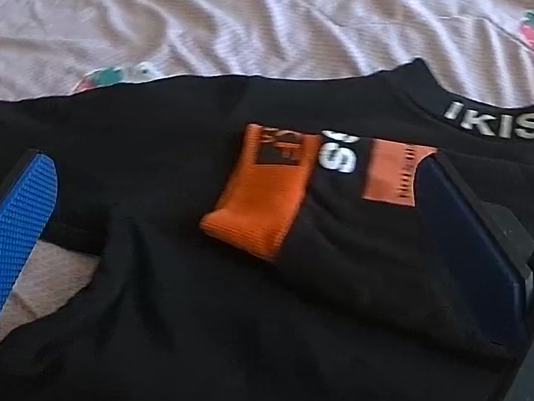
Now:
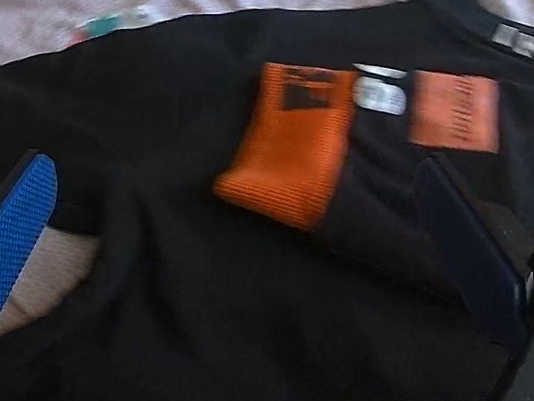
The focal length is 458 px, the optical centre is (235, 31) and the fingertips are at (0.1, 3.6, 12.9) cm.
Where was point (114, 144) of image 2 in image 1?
[112, 180]
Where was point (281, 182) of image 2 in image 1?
[253, 223]
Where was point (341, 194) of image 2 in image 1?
[301, 236]
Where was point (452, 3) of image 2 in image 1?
[407, 80]
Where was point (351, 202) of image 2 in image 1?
[308, 243]
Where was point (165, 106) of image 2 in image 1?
[160, 152]
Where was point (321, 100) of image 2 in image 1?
[290, 158]
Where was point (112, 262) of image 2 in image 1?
[111, 276]
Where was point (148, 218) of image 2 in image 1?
[142, 243]
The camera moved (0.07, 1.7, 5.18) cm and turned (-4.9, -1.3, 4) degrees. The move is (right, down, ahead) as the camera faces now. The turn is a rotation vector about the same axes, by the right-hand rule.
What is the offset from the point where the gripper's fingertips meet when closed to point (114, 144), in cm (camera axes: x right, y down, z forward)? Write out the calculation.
Same point in image 1: (112, 180)
Lens distortion: too large to triangulate
Depth by eye ~ 23.9 cm
Right of the camera ~ -6.6 cm
Down from the camera ~ 6.2 cm
Offset = (right, down, depth) - fingertips = (-6.6, 6.2, 23.9) - (0.1, 3.6, 12.9) = (-6.7, 2.6, 11.0) cm
Between the fingers? no
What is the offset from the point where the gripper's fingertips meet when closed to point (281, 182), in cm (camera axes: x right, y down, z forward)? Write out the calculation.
Same point in image 1: (253, 223)
Lens distortion: too large to triangulate
Depth by eye ~ 19.6 cm
Right of the camera ~ 2.1 cm
Down from the camera ~ 6.8 cm
Offset = (right, down, depth) - fingertips = (2.1, 6.8, 19.6) - (0.1, 3.6, 12.9) = (2.0, 3.2, 6.7) cm
Between the fingers? no
